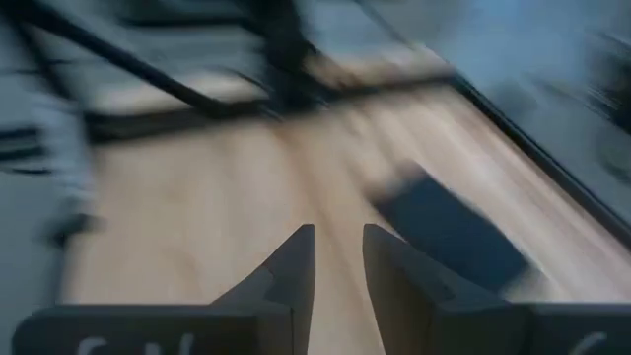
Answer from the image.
the spot at pixel [211, 270] z-depth	0.406 m.
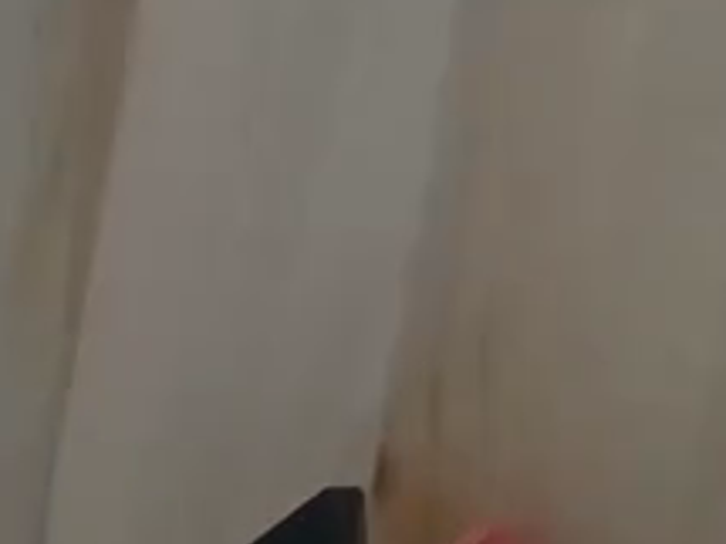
the spot at pixel [92, 116] z-depth	0.169 m.
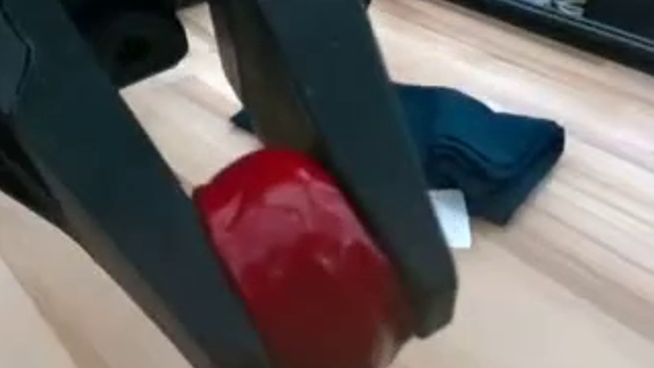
the spot at pixel [489, 56] z-depth	0.639 m.
